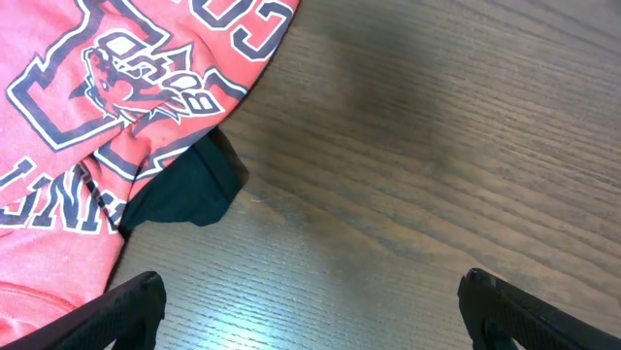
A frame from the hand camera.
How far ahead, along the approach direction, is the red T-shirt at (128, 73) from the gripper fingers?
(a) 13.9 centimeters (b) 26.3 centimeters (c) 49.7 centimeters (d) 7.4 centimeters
(a) 13.9 centimeters

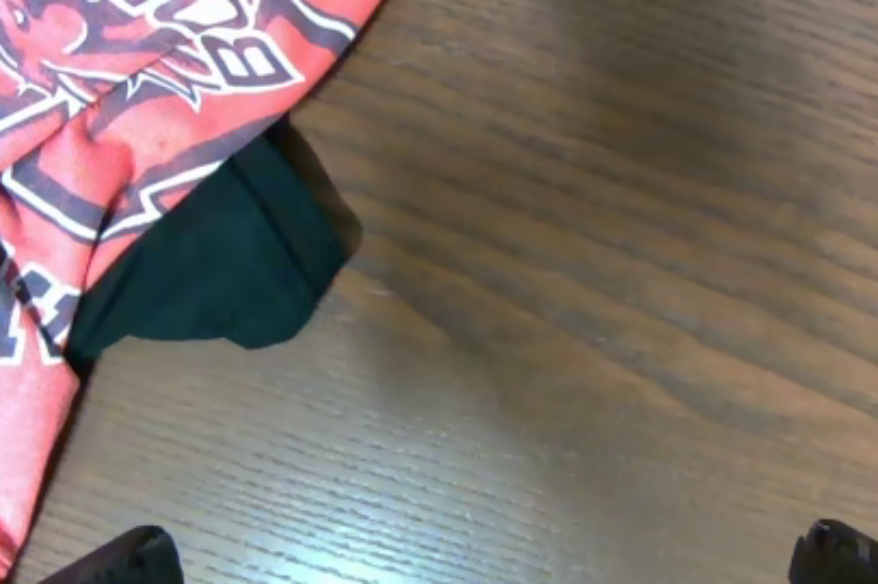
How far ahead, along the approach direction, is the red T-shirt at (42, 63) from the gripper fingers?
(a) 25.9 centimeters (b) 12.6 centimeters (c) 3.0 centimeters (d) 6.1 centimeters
(b) 12.6 centimeters

